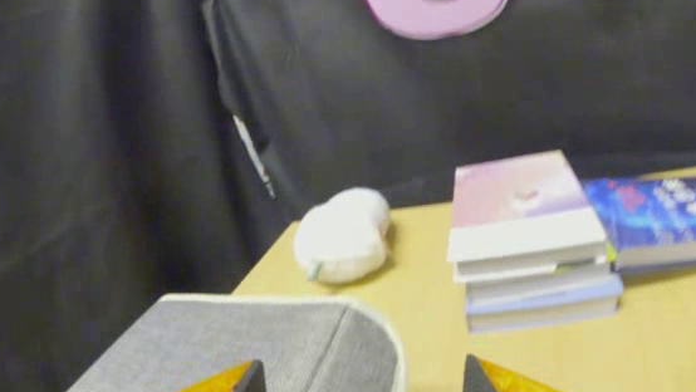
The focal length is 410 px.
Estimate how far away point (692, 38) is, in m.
0.526
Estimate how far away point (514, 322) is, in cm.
40.0
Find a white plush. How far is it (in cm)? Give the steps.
Position in the image: (342, 233)
Opposite edges: (295, 236), (386, 236)
Apparent span = 386 - 295 = 91 px
Actual span: about 12.4 cm
Depth = focal length * actual span / apparent span = 410 * 12.4 / 91 = 55.9 cm
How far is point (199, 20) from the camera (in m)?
0.734
